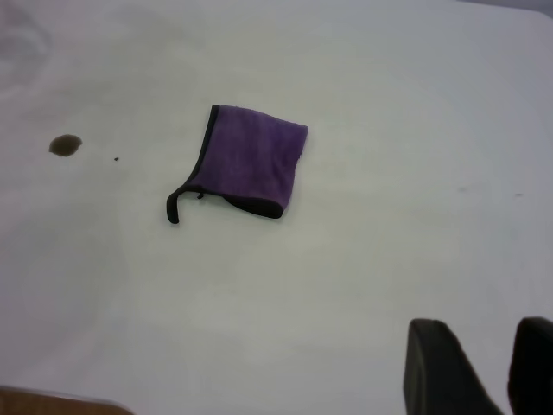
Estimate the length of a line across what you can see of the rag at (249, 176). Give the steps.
Actual span ~ 10.8 cm
Opposite edges: (196, 162), (292, 188)
Span in the image = sqrt((292 - 196)**2 + (188 - 162)**2) = 99 px
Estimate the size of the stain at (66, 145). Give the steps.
Actual span ~ 3.0 cm
Opposite edges: (53, 140), (77, 150)
Span in the image = sqrt((77 - 53)**2 + (150 - 140)**2) = 26 px
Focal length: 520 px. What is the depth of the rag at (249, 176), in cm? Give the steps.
Depth = focal length * actual span / span in the image = 520 * 10.8 / 99 = 56.7 cm
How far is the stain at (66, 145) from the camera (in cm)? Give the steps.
Depth = focal length * actual span / span in the image = 520 * 3.0 / 26 = 60.0 cm
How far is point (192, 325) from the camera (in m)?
0.481
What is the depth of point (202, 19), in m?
0.691
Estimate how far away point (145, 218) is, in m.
0.536
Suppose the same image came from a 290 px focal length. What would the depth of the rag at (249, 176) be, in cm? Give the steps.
Depth = focal length * actual span / span in the image = 290 * 10.8 / 99 = 31.6 cm
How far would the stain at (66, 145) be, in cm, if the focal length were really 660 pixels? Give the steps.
Depth = focal length * actual span / span in the image = 660 * 3.0 / 26 = 76.2 cm
